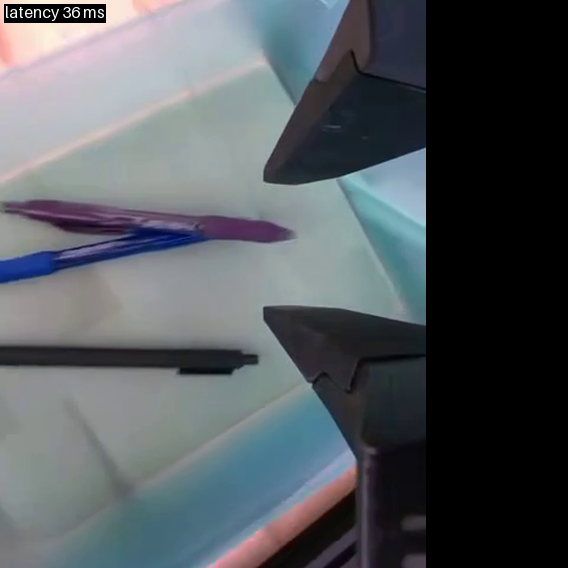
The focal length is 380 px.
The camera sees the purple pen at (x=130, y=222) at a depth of 192mm.
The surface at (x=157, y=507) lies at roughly 200mm from the camera.
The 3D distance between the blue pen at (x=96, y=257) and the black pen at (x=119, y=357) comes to 52mm.
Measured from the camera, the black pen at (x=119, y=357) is 196mm away.
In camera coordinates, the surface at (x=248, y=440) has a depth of 214mm.
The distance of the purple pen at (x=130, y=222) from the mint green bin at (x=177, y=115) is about 65mm.
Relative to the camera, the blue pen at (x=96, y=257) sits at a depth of 191mm.
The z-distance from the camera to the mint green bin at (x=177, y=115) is 204mm.
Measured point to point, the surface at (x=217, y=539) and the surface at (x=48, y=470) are 92mm apart.
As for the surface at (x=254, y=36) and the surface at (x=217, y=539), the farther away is the surface at (x=254, y=36).
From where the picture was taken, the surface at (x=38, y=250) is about 190mm away.
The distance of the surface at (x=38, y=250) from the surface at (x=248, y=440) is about 150mm.
